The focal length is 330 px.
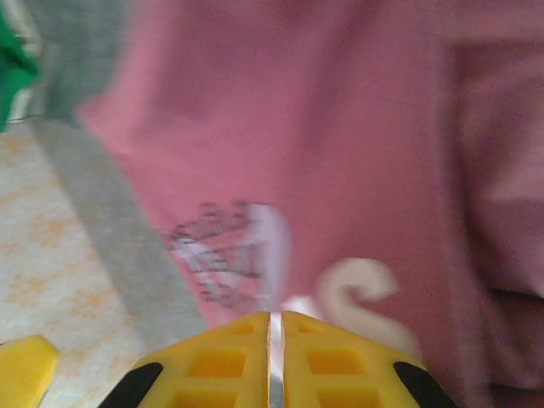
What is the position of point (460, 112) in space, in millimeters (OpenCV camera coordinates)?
(52, -25, 92)

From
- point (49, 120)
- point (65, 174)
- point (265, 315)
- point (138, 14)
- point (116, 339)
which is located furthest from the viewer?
point (116, 339)

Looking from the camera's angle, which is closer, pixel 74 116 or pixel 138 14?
pixel 138 14

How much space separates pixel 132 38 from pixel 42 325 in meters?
0.52

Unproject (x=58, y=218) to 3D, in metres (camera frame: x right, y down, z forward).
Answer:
(-0.361, 0.029, 0.548)

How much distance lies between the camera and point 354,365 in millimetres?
70

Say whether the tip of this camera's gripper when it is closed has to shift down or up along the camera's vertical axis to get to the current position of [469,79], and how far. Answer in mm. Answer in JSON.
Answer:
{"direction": "up", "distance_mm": 68}

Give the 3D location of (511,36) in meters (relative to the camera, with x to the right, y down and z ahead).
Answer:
(0.057, -0.040, 0.080)

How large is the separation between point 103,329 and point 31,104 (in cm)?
39.1

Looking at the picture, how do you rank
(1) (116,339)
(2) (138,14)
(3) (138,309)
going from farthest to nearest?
(1) (116,339), (3) (138,309), (2) (138,14)

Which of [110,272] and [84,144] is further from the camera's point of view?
[110,272]

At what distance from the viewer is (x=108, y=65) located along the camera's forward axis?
24.1cm

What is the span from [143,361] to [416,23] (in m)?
0.10

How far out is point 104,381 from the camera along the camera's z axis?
0.58 meters

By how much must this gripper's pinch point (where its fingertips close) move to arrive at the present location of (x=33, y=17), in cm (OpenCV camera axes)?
(-21.5, -19.9, 20.0)

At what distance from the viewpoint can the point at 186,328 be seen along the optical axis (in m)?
0.37

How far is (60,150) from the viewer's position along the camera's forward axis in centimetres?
40.7

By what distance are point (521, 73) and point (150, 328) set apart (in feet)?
1.69

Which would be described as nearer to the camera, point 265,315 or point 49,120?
point 265,315

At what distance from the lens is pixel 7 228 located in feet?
1.64

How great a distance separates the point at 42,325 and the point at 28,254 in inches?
4.54

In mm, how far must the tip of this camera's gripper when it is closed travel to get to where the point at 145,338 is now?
519

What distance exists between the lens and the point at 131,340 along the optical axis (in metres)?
0.62

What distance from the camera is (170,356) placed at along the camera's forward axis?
0.07 m

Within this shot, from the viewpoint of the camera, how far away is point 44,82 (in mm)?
347

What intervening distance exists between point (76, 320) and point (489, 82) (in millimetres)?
658

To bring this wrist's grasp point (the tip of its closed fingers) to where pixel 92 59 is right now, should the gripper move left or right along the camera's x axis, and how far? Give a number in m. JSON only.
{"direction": "left", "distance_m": 0.142}
